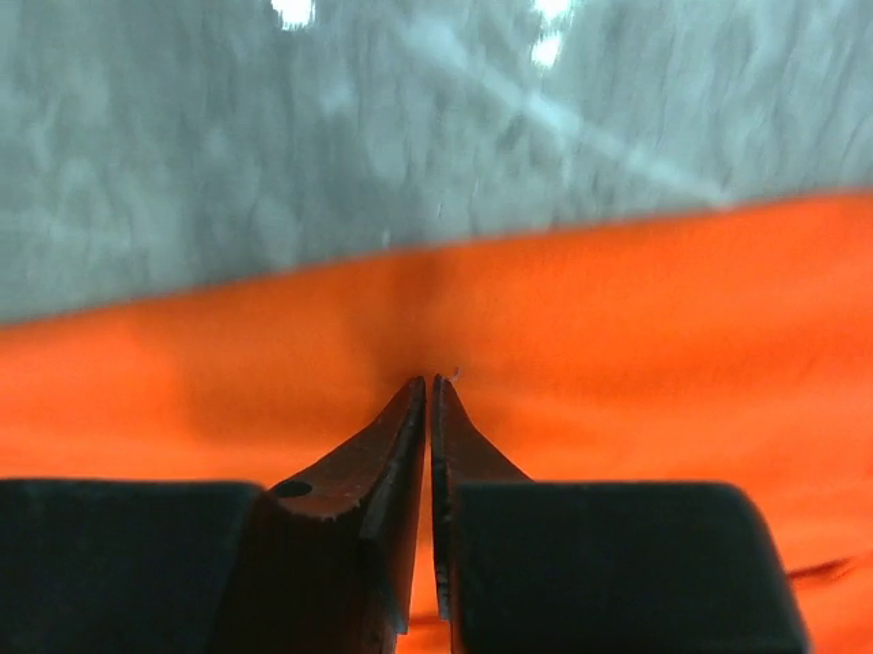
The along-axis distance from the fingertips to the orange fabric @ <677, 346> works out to 0.9 centimeters.
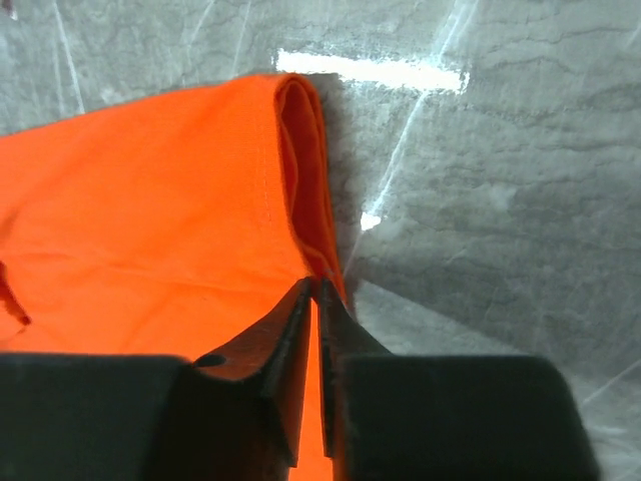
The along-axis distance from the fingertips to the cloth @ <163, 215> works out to 4.9 centimeters.
